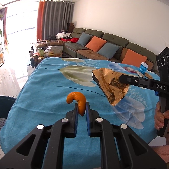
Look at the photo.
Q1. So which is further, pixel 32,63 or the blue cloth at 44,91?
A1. pixel 32,63

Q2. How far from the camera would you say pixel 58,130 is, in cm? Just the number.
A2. 6.0

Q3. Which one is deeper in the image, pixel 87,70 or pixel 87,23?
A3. pixel 87,23

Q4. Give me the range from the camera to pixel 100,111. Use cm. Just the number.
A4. 18.0

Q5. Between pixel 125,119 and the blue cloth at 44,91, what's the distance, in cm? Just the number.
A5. 23.0

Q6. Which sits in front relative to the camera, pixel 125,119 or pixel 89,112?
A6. pixel 89,112

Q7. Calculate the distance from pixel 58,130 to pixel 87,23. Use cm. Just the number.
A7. 292.1

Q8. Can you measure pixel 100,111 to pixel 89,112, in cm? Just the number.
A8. 10.0

